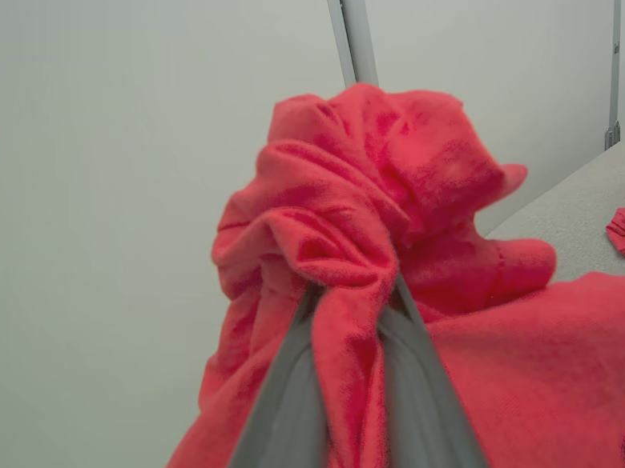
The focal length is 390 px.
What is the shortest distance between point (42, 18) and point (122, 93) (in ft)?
0.348

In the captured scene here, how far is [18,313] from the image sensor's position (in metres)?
0.500

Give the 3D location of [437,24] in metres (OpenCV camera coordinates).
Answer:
(0.250, -0.424, 0.755)

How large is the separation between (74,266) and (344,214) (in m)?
0.534

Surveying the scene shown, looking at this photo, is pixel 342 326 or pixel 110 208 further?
pixel 110 208

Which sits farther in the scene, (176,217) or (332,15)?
(332,15)

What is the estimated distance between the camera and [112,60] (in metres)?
0.499

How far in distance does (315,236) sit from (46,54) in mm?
524

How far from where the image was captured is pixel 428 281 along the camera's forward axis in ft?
0.324

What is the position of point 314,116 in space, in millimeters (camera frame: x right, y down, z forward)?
(1, -29, 98)

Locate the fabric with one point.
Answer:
(413, 278)

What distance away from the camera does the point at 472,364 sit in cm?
8.5

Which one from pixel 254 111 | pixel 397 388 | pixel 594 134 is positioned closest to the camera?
pixel 397 388

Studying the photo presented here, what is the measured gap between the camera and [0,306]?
49.0 centimetres

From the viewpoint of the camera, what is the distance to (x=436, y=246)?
0.325ft

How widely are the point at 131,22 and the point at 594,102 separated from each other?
1371mm

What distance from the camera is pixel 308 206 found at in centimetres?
8.8

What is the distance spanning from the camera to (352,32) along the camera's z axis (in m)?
0.671
